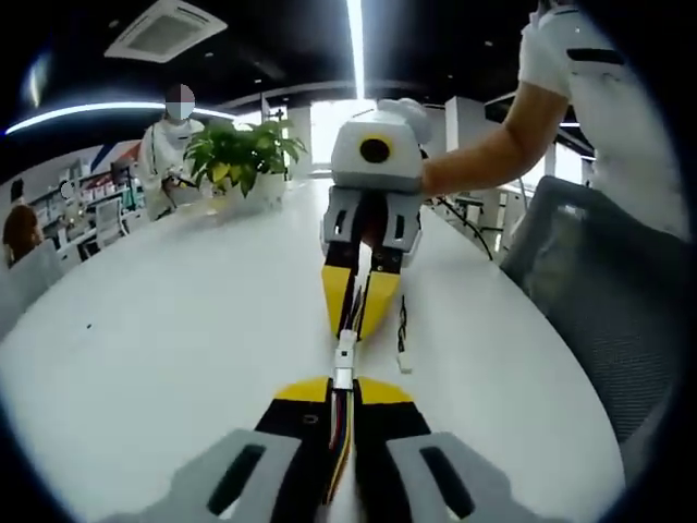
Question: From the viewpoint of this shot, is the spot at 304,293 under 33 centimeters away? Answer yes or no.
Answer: yes

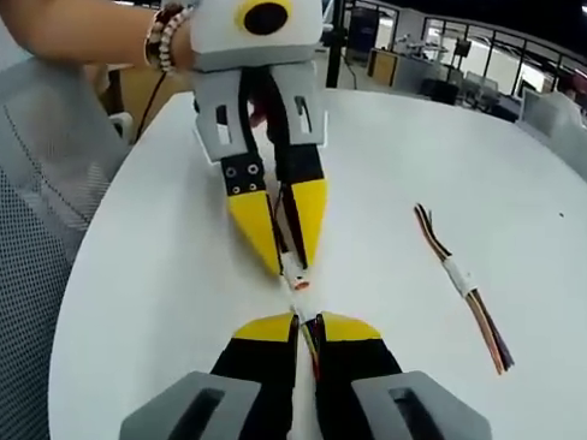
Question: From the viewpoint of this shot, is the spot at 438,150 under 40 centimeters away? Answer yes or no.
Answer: yes

